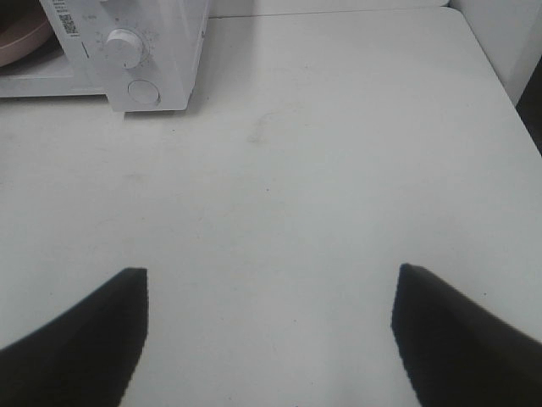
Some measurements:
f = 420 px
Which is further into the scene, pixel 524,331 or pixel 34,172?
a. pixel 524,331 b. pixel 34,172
b
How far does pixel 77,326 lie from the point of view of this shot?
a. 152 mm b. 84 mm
b
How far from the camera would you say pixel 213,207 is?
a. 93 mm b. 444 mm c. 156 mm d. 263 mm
b
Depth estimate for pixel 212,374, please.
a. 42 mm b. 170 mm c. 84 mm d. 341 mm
d
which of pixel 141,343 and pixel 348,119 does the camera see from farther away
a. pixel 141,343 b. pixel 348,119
b
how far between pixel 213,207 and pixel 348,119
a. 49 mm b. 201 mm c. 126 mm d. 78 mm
b
